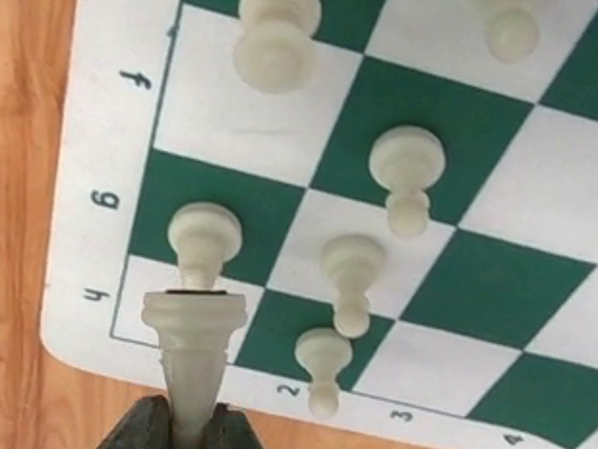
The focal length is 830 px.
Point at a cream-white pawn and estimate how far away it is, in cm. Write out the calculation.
Position in the image: (324, 353)
Edges: (323, 328), (323, 417)
Apparent size = 417 - 328 = 89 px
True size: about 2.5 cm
Distance = focal length * true size / apparent size = 830 * 2.5 / 89 = 23.3 cm
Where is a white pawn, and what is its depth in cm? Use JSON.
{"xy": [409, 157], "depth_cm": 17.6}
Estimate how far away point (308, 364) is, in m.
0.235
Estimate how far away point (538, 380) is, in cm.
23.9
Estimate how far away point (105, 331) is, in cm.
24.5
